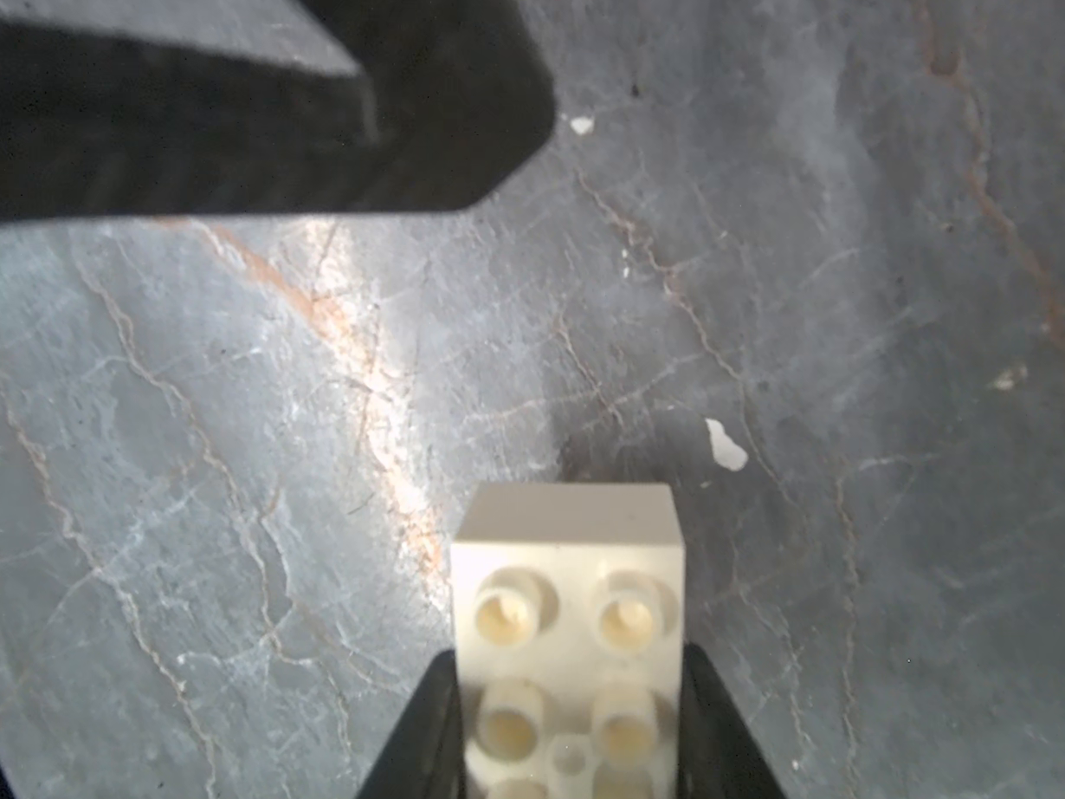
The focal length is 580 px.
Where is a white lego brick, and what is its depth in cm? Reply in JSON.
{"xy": [567, 558], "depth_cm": 7.7}
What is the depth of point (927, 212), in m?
0.11
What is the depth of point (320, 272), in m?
0.12
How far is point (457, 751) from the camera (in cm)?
8.2
